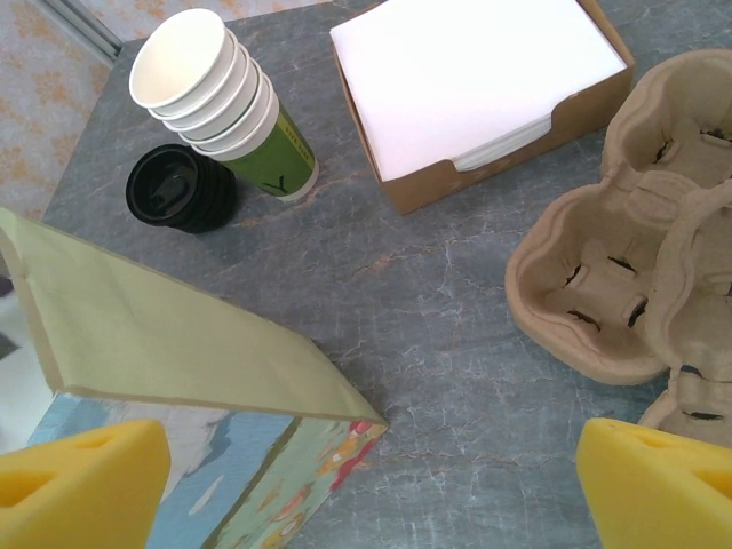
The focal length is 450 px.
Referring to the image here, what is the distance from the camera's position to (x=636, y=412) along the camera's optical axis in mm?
292

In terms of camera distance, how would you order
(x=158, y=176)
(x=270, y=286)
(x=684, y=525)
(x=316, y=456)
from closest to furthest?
(x=684, y=525), (x=316, y=456), (x=270, y=286), (x=158, y=176)

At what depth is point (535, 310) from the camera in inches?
10.60

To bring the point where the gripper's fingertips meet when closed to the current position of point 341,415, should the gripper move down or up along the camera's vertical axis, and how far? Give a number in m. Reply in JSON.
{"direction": "down", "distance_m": 0.054}

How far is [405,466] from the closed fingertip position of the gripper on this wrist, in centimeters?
26.7

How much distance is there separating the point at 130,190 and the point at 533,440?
1.464 feet

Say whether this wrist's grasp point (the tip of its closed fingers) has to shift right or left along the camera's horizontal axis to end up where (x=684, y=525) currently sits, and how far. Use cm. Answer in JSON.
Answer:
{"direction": "right", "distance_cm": 4.4}

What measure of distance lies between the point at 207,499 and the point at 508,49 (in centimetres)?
38.4

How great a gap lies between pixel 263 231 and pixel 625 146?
334mm

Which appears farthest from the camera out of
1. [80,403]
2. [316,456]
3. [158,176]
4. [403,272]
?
[158,176]

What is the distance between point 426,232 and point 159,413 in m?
0.289

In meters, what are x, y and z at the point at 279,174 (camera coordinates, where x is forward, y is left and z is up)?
(0.419, 0.085, 0.090)

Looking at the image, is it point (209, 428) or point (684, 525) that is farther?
point (209, 428)

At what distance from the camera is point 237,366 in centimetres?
21.5

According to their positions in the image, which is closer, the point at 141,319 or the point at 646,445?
the point at 646,445

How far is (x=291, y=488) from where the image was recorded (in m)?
0.273

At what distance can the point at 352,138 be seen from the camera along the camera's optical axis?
18.36 inches

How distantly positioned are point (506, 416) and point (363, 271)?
0.171 metres

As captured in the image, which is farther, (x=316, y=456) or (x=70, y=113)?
(x=70, y=113)

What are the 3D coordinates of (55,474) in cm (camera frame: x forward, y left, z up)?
(6.8, 4.9, -3.1)

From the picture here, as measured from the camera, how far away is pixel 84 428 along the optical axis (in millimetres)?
128

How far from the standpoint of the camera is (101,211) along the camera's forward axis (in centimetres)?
59.1

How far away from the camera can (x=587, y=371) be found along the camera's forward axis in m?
0.254

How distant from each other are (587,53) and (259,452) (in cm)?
35.8

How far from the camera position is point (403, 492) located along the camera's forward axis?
329 mm

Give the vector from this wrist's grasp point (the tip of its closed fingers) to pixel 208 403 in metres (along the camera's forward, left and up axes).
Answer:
(0.073, 0.061, -0.014)

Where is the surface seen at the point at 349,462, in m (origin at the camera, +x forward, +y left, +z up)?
(0.333, 0.016, -0.143)
